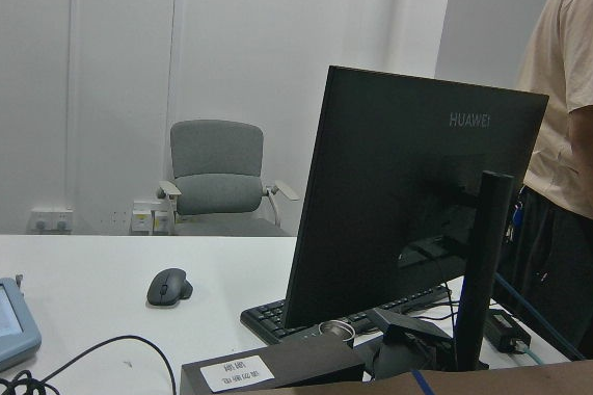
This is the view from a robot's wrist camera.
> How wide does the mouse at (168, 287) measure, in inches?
3.0 in
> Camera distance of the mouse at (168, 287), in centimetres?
85.8 cm
